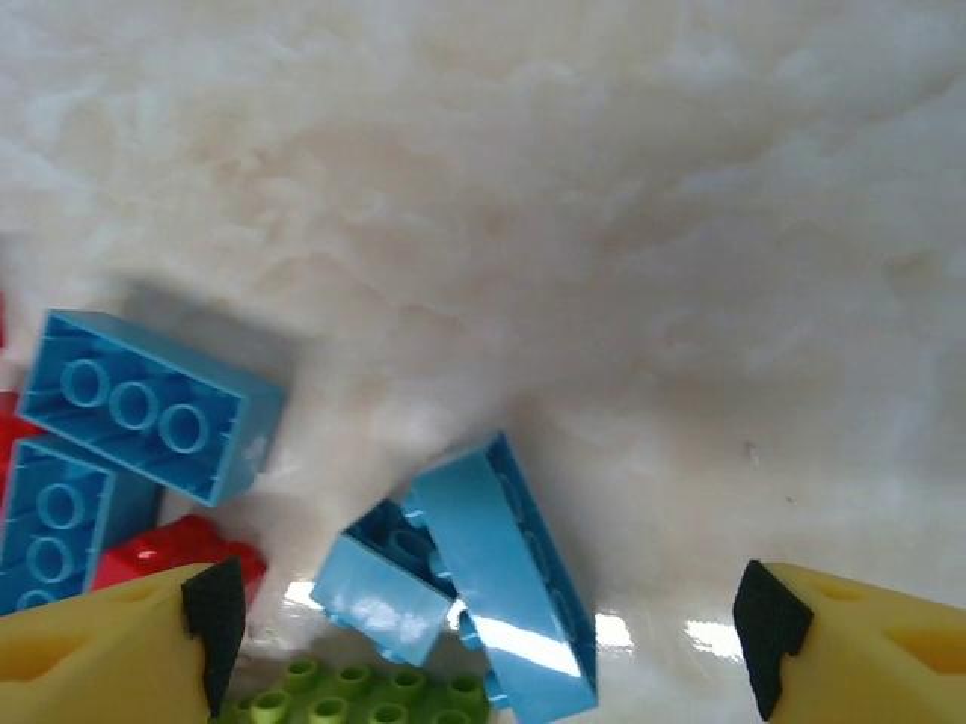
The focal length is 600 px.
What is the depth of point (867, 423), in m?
0.147
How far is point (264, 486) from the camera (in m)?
0.176
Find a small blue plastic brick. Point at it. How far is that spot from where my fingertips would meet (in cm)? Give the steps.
Where the fingertips would meet: at (487, 592), depth ≈ 9.3 cm
Small blue plastic brick: at (148, 403), depth ≈ 16.6 cm
Ahead = object depth - fingertip depth = 16.6 - 9.3 = 7.3 cm
Right of the fingertips ≈ -9.5 cm
Down from the fingertips ≈ -2.5 cm
Distance = sqrt(ahead^2 + right^2 + down^2) = sqrt(7.3^2 + (-9.5)^2 + (-2.5)^2) = 12.2 cm
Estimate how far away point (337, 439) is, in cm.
17.2
